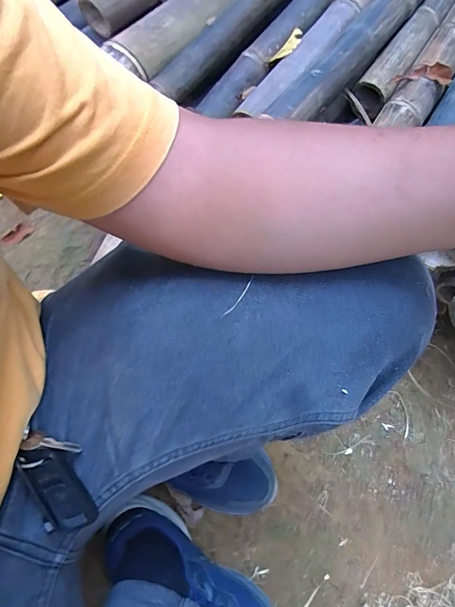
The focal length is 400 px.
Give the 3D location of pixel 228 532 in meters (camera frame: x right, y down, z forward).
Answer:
(0.002, 0.343, 0.565)

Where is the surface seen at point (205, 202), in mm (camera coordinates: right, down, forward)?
(-11, -58, 256)

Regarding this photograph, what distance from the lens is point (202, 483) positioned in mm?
545

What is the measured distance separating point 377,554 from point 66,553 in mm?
426

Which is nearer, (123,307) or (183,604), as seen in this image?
(123,307)

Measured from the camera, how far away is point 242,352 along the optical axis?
0.891 feet

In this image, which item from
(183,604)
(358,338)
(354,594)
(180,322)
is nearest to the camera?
(358,338)

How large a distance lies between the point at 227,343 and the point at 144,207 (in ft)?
0.33

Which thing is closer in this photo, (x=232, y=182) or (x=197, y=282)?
(x=232, y=182)

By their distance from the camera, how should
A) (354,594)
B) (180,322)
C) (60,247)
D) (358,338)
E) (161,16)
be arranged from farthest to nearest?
(161,16) > (60,247) > (354,594) > (180,322) > (358,338)

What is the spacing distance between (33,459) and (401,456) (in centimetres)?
51.0

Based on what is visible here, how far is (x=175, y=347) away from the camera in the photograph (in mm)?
293

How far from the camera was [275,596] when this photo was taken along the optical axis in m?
0.52

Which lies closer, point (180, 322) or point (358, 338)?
point (358, 338)

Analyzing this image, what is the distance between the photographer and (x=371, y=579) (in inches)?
19.99

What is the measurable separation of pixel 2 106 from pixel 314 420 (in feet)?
0.82

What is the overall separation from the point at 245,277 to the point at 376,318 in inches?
3.66

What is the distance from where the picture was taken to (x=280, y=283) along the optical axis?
27.1 centimetres

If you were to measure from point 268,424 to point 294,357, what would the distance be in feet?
0.19

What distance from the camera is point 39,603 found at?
1.047 feet

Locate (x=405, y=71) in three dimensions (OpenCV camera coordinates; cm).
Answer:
(35.7, -45.1, 81.6)

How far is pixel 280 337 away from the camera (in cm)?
26.2

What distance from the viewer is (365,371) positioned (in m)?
0.26
